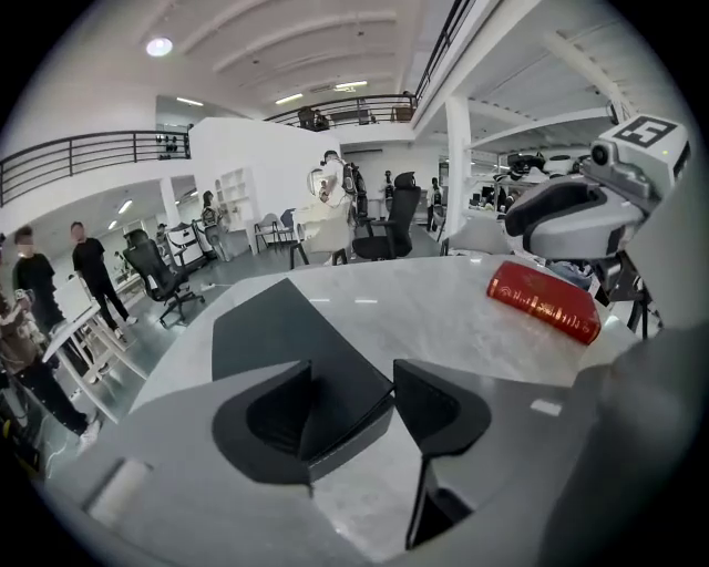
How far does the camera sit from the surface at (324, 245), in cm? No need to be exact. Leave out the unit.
136
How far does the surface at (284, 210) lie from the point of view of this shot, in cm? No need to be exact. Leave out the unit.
339
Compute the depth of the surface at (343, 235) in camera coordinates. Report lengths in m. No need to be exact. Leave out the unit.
1.21
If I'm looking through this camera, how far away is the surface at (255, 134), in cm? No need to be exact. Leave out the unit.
255
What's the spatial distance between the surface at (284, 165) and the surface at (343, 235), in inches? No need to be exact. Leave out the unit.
117
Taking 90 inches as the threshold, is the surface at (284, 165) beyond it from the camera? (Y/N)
Y
